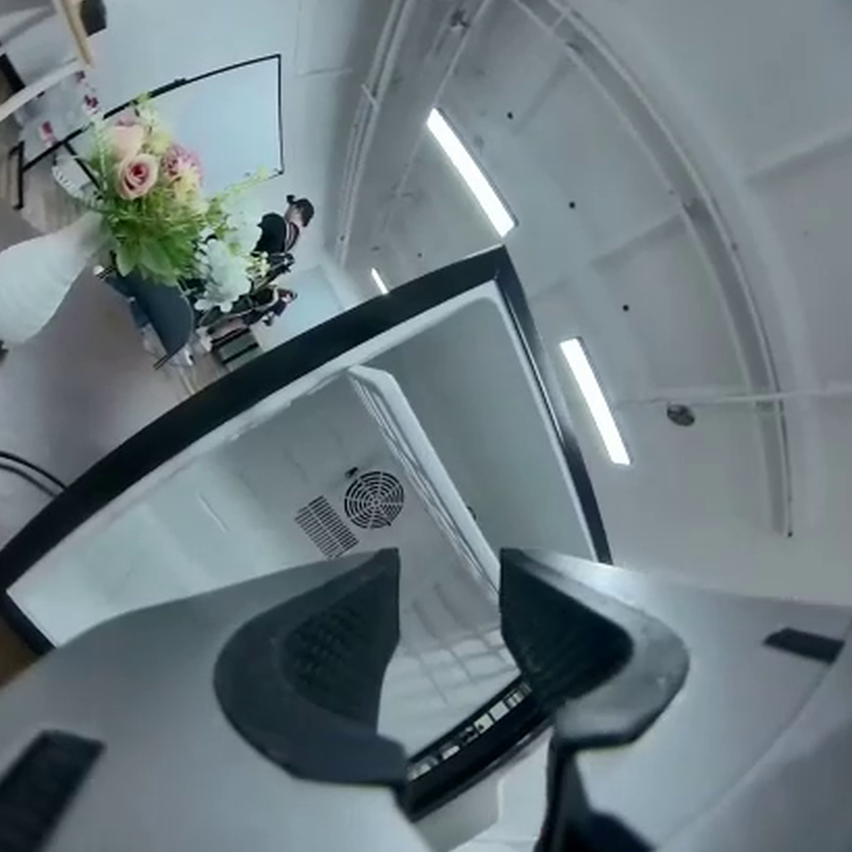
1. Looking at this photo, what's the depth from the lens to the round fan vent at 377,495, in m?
Somewhere near 0.400 metres.
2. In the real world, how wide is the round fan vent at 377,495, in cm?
I'd put it at 7.5 centimetres.
